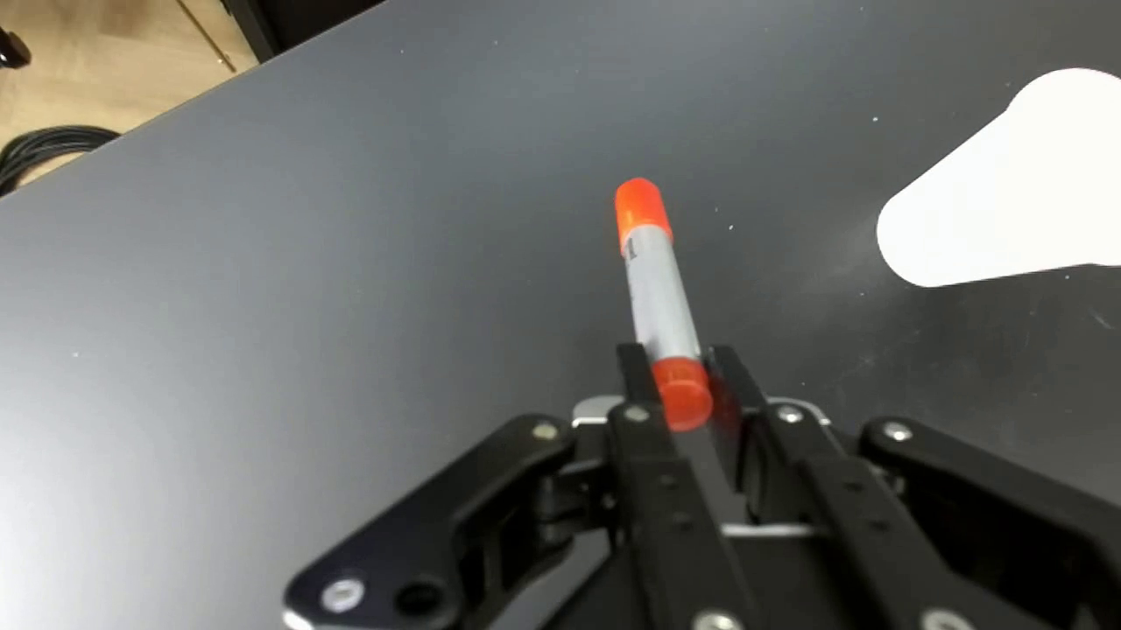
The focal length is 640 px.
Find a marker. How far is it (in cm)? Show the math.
Location: (659, 304)
Edge pixels: (632, 311), (686, 298)
Size in pixels = √((686 − 632)² + (311 − 298)²) = 56 px
Physical size ≈ 1.7 cm
Distance from the camera = focal length × physical size / size in pixels = 640 × 1.7 / 56 = 19.4 cm
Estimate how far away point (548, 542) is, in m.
0.122
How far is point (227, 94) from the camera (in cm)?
33.4
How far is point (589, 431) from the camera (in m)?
0.131
